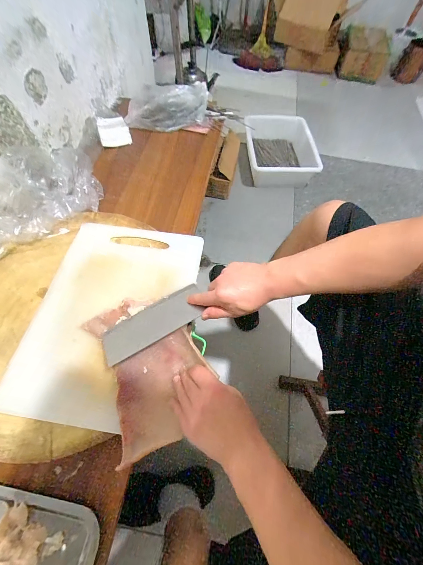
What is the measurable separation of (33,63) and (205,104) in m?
0.484

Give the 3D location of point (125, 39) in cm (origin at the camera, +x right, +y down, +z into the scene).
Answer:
(-31.4, -88.6, 83.7)

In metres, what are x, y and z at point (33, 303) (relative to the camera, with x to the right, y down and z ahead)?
(-0.341, 0.039, 0.439)

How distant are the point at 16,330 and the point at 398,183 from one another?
1544mm

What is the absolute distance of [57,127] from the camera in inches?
24.60

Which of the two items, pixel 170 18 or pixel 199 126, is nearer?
pixel 199 126

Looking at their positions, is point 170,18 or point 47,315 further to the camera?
point 170,18

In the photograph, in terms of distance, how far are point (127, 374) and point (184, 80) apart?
147.4 cm

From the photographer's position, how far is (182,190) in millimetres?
988

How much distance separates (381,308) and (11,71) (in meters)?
0.888

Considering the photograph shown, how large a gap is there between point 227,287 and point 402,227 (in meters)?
0.241

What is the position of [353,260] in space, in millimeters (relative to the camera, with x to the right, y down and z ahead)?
(192, -30, 311)

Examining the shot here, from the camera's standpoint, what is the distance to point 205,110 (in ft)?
2.621

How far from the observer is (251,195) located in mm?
1104

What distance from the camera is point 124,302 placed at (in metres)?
0.412

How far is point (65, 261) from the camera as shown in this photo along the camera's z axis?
467 mm

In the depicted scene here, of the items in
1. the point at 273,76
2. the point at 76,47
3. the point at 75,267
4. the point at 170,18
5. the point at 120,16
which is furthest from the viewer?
the point at 273,76

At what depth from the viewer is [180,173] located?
92.6 centimetres

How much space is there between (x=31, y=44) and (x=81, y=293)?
0.586m

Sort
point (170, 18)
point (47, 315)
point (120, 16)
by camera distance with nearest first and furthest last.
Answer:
point (47, 315) → point (120, 16) → point (170, 18)

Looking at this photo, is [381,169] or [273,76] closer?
[381,169]

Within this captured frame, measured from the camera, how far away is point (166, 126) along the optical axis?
780 millimetres

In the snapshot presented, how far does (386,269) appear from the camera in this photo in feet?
0.965
